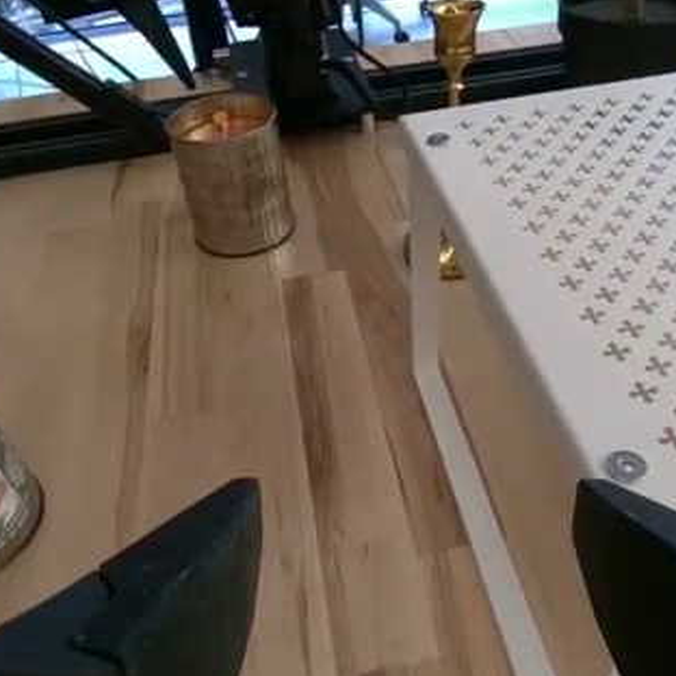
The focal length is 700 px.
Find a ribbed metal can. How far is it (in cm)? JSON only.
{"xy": [224, 133], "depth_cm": 49.4}
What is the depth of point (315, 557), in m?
0.33
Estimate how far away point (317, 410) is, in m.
0.40
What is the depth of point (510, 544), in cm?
32.8
